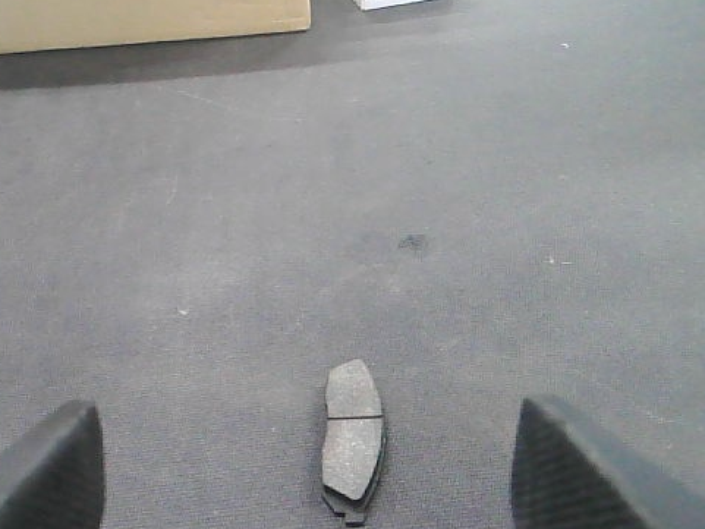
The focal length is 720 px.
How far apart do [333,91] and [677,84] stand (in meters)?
0.358

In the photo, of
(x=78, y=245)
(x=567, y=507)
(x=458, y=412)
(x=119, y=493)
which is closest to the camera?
(x=567, y=507)

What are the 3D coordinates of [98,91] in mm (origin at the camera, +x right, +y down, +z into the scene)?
(-299, -204, 843)

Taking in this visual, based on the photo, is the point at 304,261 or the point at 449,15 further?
the point at 449,15

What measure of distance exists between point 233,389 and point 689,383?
0.280 meters

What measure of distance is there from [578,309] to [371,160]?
0.258m

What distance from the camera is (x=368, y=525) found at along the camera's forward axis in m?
0.384

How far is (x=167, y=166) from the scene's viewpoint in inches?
27.39

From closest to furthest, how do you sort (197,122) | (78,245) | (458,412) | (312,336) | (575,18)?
(458,412) → (312,336) → (78,245) → (197,122) → (575,18)

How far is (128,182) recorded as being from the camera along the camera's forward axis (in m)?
0.676

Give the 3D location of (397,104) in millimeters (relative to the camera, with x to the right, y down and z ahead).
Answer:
(48, -170, 775)

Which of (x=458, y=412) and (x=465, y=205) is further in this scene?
(x=465, y=205)

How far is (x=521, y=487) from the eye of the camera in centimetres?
11.9

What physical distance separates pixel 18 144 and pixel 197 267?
0.320 metres

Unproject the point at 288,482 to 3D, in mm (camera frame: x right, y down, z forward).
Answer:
(-36, 123, 405)

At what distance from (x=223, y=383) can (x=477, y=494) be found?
0.567ft

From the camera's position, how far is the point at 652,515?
8.4 cm

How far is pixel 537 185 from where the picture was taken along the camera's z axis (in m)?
0.636

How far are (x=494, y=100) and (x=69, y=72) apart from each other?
52.1 cm

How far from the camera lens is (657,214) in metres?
0.593

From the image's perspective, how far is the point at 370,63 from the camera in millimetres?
864

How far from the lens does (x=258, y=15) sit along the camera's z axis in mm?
940
